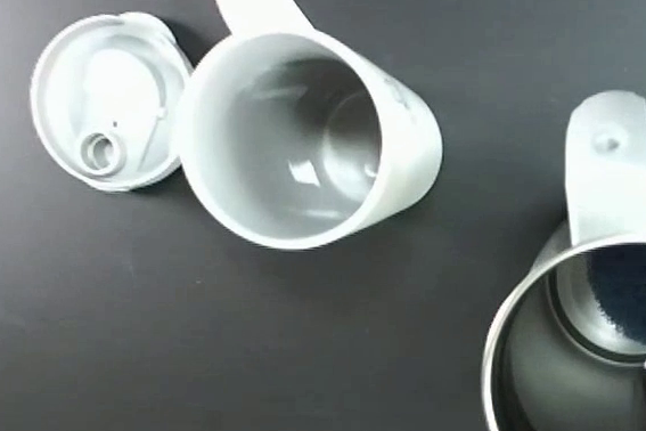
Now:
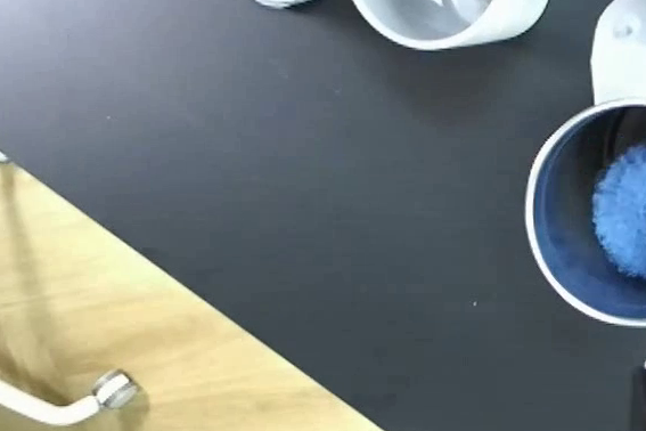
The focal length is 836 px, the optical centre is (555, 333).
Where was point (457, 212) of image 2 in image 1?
[353, 411]
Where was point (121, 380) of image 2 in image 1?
out of view
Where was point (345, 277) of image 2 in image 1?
out of view
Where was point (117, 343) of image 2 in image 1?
out of view
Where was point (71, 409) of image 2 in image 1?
out of view
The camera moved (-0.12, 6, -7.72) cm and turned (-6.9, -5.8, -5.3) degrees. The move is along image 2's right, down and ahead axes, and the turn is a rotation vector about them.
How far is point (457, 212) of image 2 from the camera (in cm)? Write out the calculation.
Same point in image 1: (353, 411)
Lens distortion: small
Corrected for the turn = (353, 411) rotated by (6.9, 5.8, 5.3) degrees = (440, 295)
Shift in y = 295 - 212 = 83 px
Pixels from centre = 295 - 333 = -38 px
Depth = (focal length * move down - pixels from centre * move ahead) / shift = (836 * 6 - (-38) * (-7.72)) / 83 = (5016 - 293.36) / 83 = 4722.64 / 83 = 56.9 cm
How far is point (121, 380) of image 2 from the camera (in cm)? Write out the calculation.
Same point in image 1: out of view, so can't triangulate
Depth by eye ~ 154.9 cm
